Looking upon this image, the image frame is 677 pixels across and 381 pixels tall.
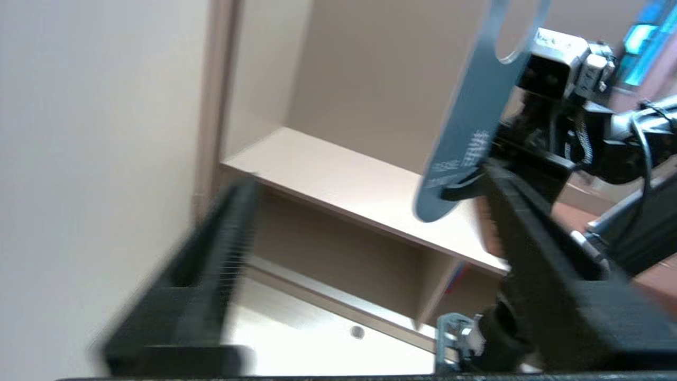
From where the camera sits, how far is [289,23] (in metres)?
1.119

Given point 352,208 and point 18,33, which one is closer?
point 18,33

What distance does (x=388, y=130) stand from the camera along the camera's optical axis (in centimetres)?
139.3

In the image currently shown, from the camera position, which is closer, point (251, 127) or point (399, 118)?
point (251, 127)

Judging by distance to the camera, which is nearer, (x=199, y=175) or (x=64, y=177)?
(x=64, y=177)

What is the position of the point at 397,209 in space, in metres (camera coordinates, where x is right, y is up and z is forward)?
(0.193, -0.041, 1.135)

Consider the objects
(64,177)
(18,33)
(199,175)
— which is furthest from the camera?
(199,175)

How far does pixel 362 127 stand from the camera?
1.413 metres

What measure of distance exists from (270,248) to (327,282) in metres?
0.249

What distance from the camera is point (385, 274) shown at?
134.3 centimetres

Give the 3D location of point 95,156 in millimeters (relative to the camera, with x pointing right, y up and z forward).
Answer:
(-362, 61, 511)

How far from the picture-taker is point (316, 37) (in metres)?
1.300

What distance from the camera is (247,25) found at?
0.894 m

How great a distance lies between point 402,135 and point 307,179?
48.6cm

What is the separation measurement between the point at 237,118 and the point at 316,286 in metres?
0.613

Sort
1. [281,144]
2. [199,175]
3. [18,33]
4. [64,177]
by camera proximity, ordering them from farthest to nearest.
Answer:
[281,144] > [199,175] > [64,177] > [18,33]

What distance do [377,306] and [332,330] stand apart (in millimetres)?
179

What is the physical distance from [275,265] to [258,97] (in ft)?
1.885

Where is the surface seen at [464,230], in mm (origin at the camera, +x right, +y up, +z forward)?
(410, -109, 1127)

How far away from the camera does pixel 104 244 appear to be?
59.1 cm

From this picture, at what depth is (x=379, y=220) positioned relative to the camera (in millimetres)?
1049

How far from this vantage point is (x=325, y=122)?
1.436 m

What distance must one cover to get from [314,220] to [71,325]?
1008mm
